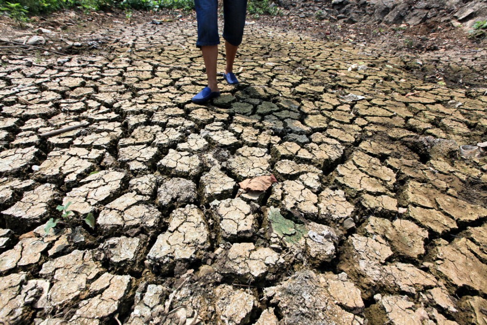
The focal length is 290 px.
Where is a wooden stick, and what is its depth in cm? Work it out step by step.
Pixel: (63, 130)
Endpoints: (39, 135), (89, 123)
Apparent size = sqrt((89 - 39)^2 + (135 - 123)^2) = 51 px
Physical size: about 28.2 cm
Distance = focal length * physical size / apparent size = 290 * 28.2 / 51 = 160.4 cm
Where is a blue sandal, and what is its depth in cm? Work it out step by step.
Pixel: (205, 96)
Endpoints: (191, 100), (219, 92)
Apparent size = sqrt((219 - 191)^2 + (100 - 92)^2) = 29 px
Physical size: about 19.5 cm
Distance = focal length * physical size / apparent size = 290 * 19.5 / 29 = 195.0 cm
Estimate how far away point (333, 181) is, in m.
1.45
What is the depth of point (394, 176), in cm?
149.9
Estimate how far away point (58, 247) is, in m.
1.08
